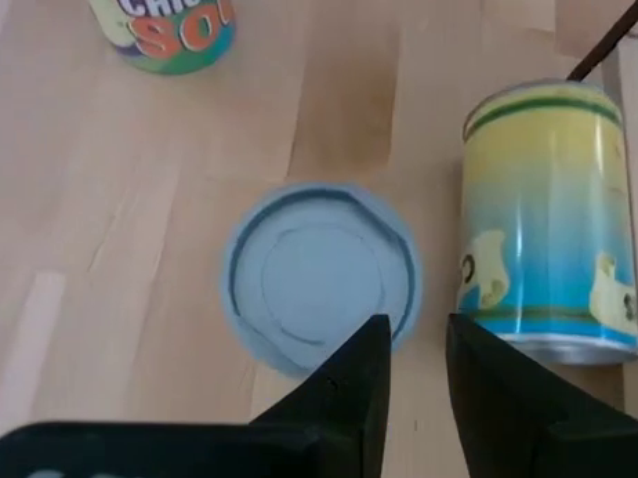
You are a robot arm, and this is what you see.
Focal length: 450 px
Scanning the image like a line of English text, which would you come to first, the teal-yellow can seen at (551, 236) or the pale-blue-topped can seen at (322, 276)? the pale-blue-topped can
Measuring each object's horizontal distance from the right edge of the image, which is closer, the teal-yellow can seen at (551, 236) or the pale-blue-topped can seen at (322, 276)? the teal-yellow can
